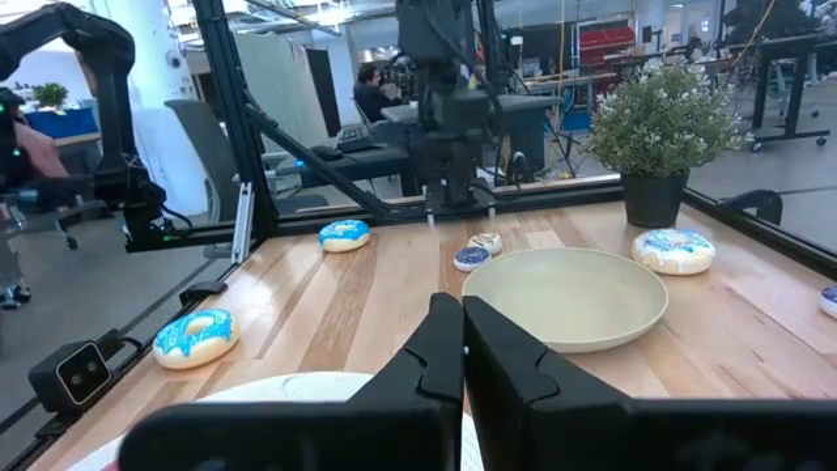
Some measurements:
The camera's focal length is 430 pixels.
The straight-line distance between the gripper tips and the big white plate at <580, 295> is 38.2 cm.
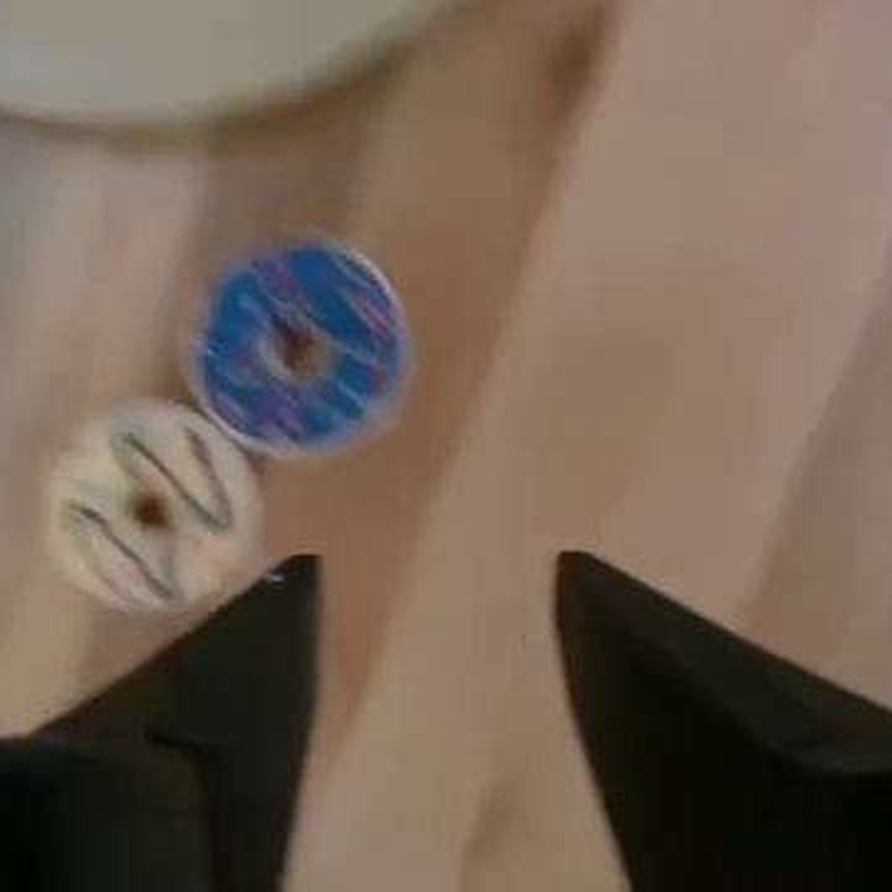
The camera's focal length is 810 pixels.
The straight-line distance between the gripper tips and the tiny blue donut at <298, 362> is 8.1 cm.
